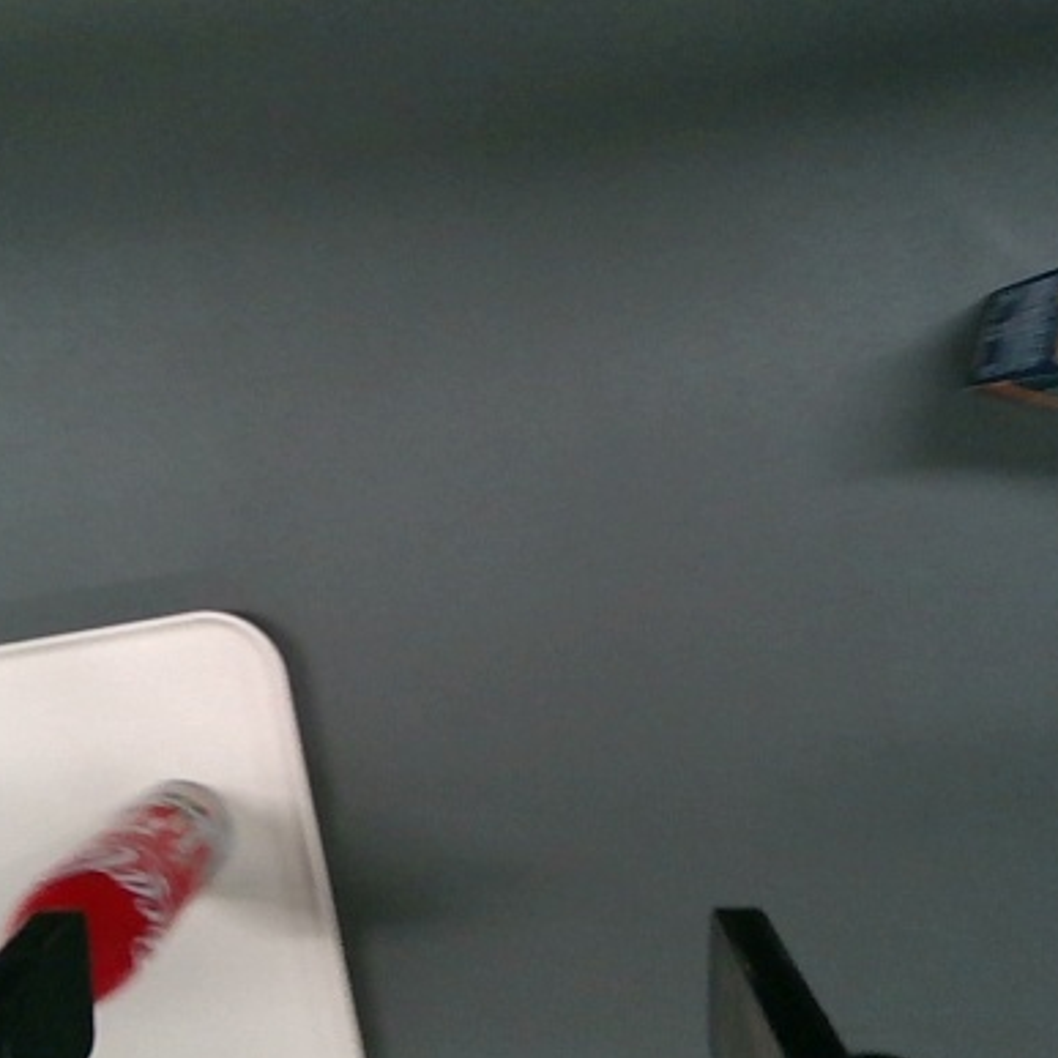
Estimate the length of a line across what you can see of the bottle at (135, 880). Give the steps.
Physical size: about 4.6 cm
Opposite edges: (91, 840), (176, 917)
Size in the image = sqrt((176 - 91)^2 + (917 - 840)^2) = 115 px
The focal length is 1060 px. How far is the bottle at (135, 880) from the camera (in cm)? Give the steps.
Depth = focal length * physical size / size in the image = 1060 * 4.6 / 115 = 42.4 cm
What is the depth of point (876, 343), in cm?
45.5
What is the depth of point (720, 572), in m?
0.47
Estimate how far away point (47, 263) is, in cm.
47.6
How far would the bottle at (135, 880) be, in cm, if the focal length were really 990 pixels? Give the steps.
Depth = focal length * physical size / size in the image = 990 * 4.6 / 115 = 39.6 cm
